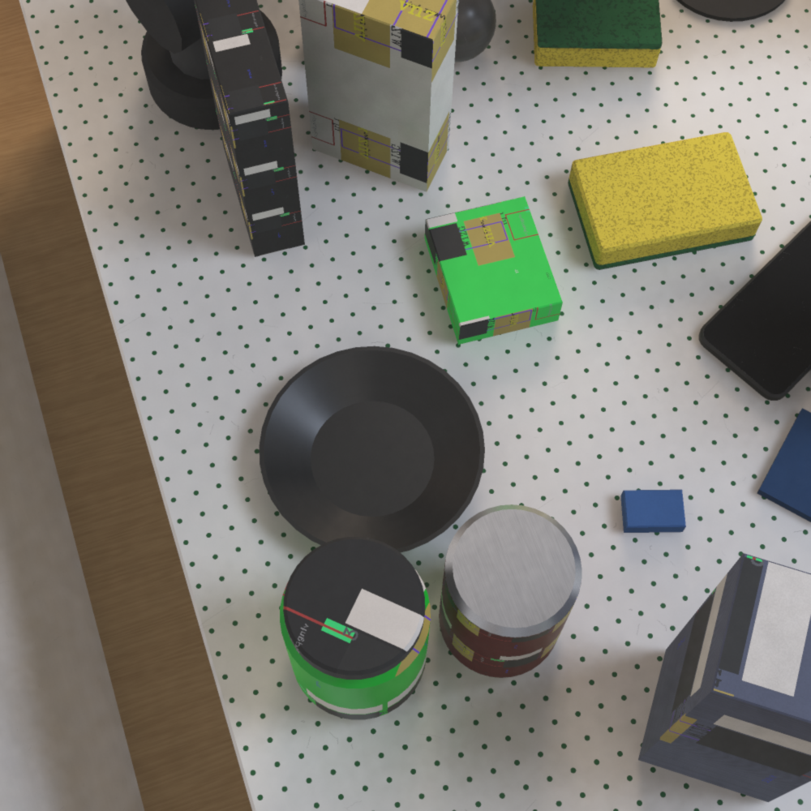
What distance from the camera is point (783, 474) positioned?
863mm

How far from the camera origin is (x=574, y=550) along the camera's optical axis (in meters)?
0.736

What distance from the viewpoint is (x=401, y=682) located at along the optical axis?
0.746m

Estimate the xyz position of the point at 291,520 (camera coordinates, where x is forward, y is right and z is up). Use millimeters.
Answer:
(833, -70, -70)

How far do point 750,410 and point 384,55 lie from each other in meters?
0.327

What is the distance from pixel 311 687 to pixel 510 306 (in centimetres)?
28.2

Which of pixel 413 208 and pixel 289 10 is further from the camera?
pixel 289 10

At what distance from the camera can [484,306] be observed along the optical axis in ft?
2.903

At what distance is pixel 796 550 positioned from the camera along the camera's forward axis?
2.790 feet

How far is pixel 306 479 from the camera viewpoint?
85.8 cm

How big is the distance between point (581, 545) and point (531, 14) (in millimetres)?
412

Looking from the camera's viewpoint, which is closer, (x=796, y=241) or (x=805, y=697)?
(x=805, y=697)

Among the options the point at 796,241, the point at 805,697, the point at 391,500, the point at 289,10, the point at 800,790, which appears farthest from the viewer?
the point at 289,10

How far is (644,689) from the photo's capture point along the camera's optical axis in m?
0.815

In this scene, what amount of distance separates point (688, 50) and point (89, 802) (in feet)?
2.428

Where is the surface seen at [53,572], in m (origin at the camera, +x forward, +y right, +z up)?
(1.263, -0.327, -0.154)

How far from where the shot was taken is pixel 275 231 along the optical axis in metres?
0.906
